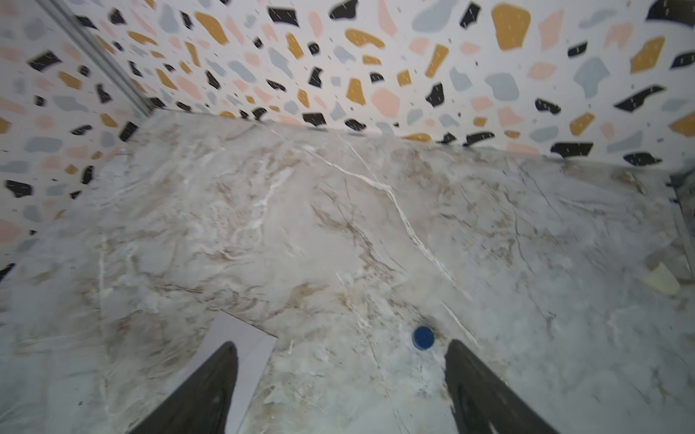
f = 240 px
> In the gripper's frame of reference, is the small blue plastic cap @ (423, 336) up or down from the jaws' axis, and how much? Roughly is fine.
In the gripper's frame, the vertical correction needed to align with the small blue plastic cap @ (423, 336) is 0.18 meters down.
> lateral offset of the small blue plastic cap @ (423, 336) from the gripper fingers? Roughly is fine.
The side-to-side move that centers the gripper on the small blue plastic cap @ (423, 336) is 0.11 meters to the right.
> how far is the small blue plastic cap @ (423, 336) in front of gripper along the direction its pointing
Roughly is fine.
Only counting the approach direction, the small blue plastic cap @ (423, 336) is forward of the fingertip plane by 0.15 meters.
